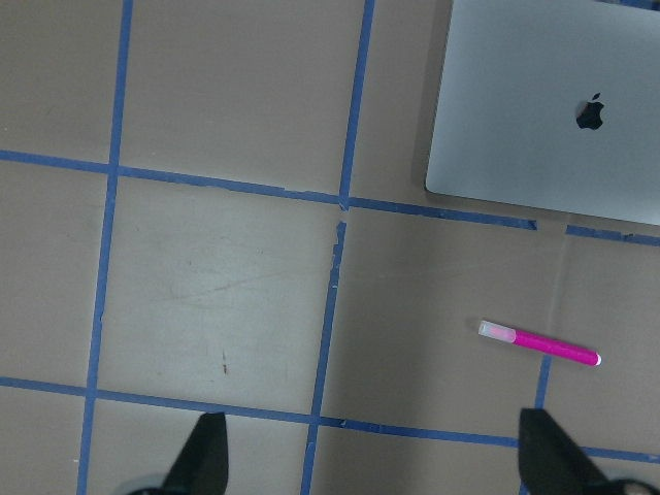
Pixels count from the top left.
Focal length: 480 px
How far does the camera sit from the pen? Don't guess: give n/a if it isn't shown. 19.8 inches
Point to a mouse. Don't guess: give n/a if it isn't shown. n/a
